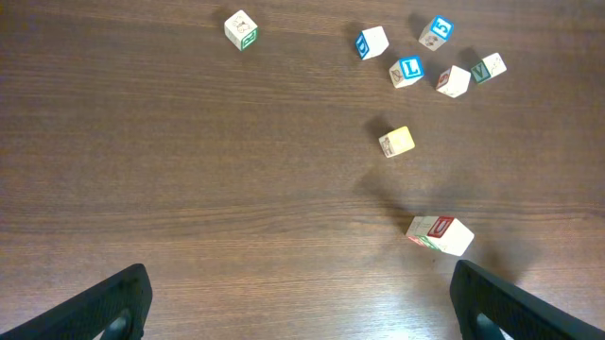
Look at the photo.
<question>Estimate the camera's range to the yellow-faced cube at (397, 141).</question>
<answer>40.6 centimetres.</answer>
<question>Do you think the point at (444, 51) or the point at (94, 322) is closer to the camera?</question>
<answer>The point at (94, 322).</answer>
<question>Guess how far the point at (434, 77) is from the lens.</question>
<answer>46.4 centimetres.</answer>
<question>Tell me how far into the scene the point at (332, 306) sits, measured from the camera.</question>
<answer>39.1 centimetres.</answer>
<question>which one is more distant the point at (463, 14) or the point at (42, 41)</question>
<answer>The point at (463, 14).</answer>
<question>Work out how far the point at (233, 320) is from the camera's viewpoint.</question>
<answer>36.8 centimetres.</answer>
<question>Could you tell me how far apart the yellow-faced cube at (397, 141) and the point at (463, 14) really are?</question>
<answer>26.5 centimetres.</answer>
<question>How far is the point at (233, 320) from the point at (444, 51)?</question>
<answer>48.8 centimetres.</answer>
